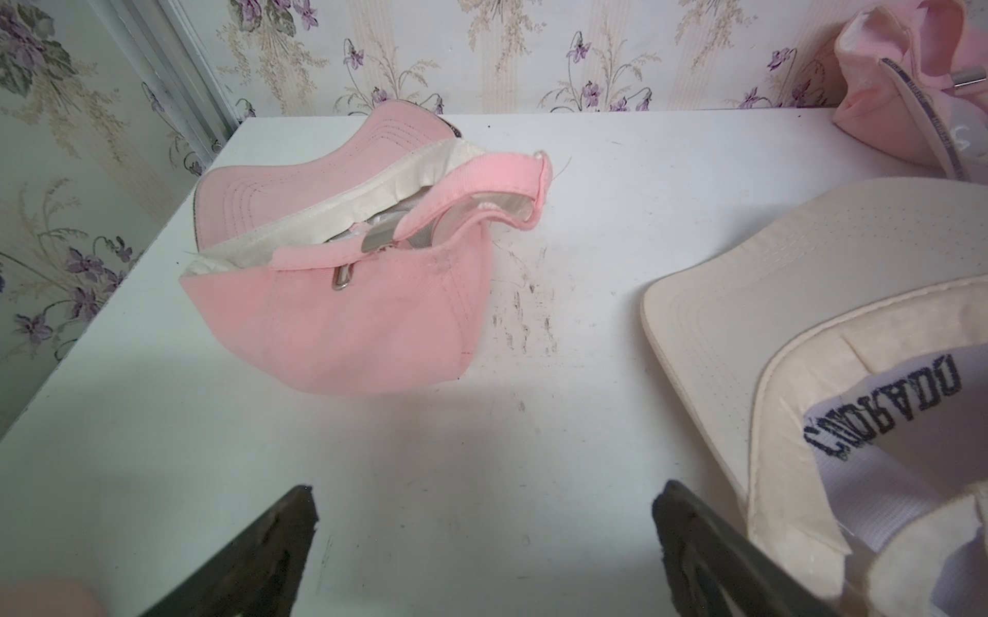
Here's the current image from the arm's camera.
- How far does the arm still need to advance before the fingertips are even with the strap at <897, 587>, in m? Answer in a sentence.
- The strap at <897, 587> lies ahead of the gripper tips, along the gripper axis, by 0.014 m.
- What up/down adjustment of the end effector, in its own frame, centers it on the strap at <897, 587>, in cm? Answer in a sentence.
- The TCP, moving up or down in the gripper's own frame to center on the strap at <897, 587>, needs to go 7.0 cm down.
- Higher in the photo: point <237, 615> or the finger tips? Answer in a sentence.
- In the photo, the finger tips appear higher than point <237, 615>.
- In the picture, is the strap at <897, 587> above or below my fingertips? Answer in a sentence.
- In the picture, the strap at <897, 587> is below the fingertips.
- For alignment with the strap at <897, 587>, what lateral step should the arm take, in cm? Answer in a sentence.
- The side-to-side move that centers the gripper on the strap at <897, 587> is 16.5 cm right.
